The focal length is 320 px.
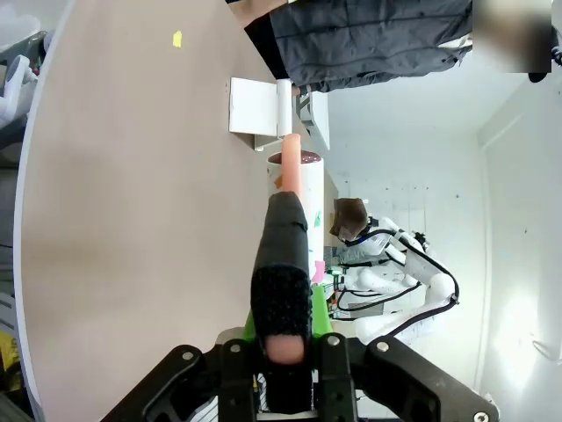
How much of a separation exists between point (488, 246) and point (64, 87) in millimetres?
4217

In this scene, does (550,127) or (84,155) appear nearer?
(84,155)

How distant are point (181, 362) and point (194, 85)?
15.58 inches

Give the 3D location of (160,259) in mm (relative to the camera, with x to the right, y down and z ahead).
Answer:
(-142, 36, 335)

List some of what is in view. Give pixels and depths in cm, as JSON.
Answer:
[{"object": "table", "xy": [131, 221], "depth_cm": 29.0}, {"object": "scrap", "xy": [177, 39], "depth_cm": 34.5}]

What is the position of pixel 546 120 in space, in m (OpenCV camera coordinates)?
(2.156, -0.893, 1.893)

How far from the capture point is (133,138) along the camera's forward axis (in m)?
0.287

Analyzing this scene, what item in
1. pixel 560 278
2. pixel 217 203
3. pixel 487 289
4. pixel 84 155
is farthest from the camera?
pixel 487 289

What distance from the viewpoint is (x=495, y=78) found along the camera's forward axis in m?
2.404

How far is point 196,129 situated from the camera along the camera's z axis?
1.341ft

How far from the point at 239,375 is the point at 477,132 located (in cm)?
452.0

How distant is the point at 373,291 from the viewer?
95.17 inches

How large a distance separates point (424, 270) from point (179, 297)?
1.048 m

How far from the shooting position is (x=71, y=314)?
8.25 inches

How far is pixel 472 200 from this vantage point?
11.896ft

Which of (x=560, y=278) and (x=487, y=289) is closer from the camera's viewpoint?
(x=560, y=278)

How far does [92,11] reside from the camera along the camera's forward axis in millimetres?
202

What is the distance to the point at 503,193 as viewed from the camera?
2961mm
